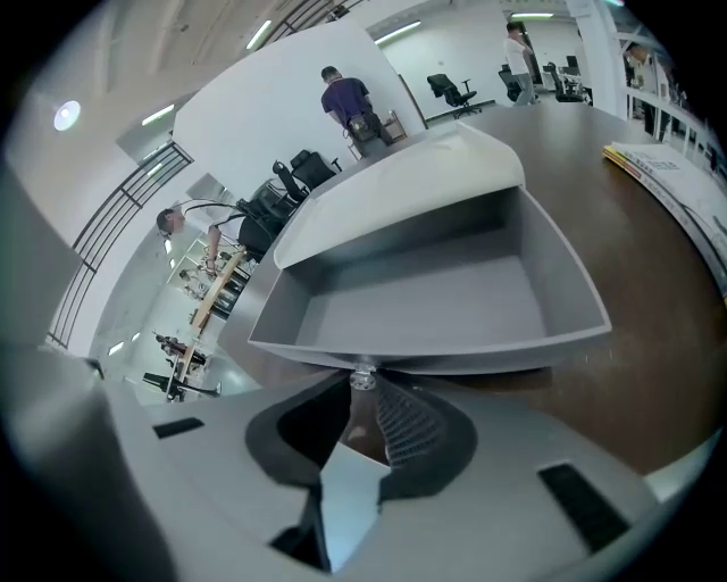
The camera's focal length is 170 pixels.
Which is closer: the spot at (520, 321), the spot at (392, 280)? the spot at (520, 321)
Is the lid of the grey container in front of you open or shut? The lid is open.
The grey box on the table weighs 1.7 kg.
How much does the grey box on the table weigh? The grey box weighs 1.7 kg.
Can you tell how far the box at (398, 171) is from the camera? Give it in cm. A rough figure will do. approx. 15 centimetres
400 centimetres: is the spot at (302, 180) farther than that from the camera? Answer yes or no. no
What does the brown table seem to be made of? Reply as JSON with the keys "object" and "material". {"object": "brown table", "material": "wood or wood-look laminate"}
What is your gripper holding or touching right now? Your gripper's tips are closed together at the front edge of the grey box, seemingly touching it, but it isn't clear whether they are gripping anything.
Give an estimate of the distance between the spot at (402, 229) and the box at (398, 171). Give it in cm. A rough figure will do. approx. 6 centimetres
